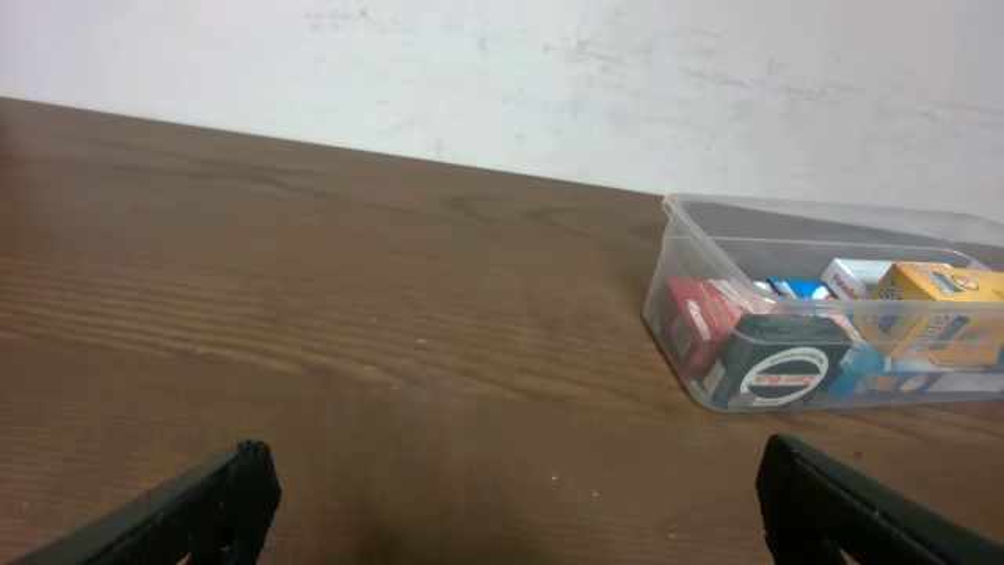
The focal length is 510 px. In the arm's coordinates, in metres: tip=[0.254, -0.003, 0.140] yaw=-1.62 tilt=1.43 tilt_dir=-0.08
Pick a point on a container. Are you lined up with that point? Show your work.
Container: at (769, 352)
Going straight down, the gripper lands: below the image
Gap right in the image ≈ 0.172 m
Gap up in the image ≈ 0.163 m
Image right, in the arm's axes = (cos(yaw), sin(yaw)) = (cos(-1.62), sin(-1.62)) = (-0.049, -0.999)
Image up, in the arm's axes = (-sin(yaw), cos(yaw)) = (0.999, -0.049)
Move = gap right × image right + gap up × image up = 0.172 × (-0.049, -0.999) + 0.163 × (0.999, -0.049) = (0.154, -0.180) m
New position = tip + move = (0.254, -0.003) + (0.154, -0.180) = (0.408, -0.183) m
Length of the move = √(0.154² + (-0.180)²) = 0.237 m
Lined up (within 0.02 m)? 0.237 ≥ 0.02, so no
